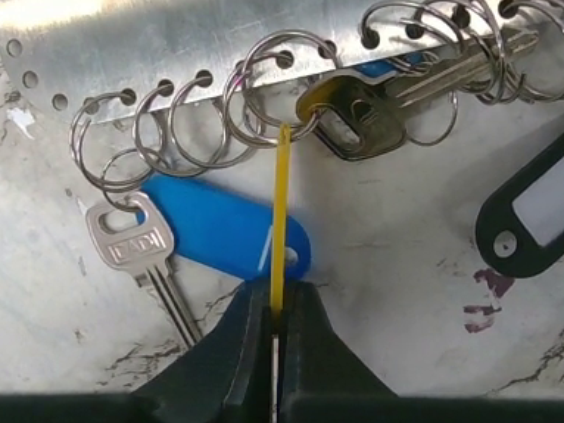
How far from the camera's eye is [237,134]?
0.145m

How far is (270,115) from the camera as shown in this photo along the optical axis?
0.478ft

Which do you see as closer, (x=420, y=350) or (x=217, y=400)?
(x=217, y=400)

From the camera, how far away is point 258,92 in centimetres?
14.5

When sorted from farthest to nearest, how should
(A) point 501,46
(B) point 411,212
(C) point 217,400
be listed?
(B) point 411,212, (A) point 501,46, (C) point 217,400

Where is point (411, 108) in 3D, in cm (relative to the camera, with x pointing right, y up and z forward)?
(3.1, 2.4, 13.6)

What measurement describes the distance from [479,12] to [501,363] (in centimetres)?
9.1

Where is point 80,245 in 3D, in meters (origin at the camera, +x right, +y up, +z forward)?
(-0.057, -0.010, 0.165)

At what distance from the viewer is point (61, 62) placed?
0.150 meters

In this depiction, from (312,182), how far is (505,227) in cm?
4.8

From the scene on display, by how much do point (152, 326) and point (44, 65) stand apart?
3.01 inches

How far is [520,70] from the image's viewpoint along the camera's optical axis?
0.132m

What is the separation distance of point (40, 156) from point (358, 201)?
0.087 metres

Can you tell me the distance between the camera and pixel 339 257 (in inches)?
6.01

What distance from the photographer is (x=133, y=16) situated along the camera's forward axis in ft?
0.473

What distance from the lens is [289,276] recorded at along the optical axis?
0.499ft

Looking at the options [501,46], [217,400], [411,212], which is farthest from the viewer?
[411,212]

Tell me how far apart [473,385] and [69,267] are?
11.9 cm

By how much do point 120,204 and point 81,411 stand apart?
0.429 ft

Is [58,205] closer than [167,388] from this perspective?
No

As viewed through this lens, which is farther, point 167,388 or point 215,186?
point 215,186

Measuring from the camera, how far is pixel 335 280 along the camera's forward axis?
15.5cm

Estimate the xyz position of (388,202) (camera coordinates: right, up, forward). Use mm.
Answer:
(27, 2, 146)
